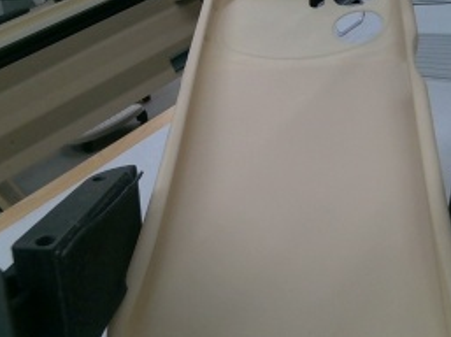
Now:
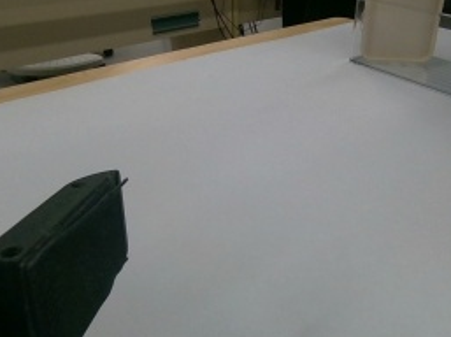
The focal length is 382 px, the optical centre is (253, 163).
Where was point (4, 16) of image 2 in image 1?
[46, 102]
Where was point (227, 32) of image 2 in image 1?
hidden
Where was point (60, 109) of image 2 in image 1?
hidden
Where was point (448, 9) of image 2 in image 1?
out of view
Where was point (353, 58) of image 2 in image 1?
hidden
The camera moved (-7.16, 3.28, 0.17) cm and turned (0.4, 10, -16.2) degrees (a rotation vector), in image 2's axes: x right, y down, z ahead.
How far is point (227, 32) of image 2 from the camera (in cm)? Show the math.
Match in image 1: hidden, so can't triangulate
Depth ≈ 168.4 cm
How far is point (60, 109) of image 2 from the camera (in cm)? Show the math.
Match in image 1: hidden, so can't triangulate
Depth ≈ 34.2 cm
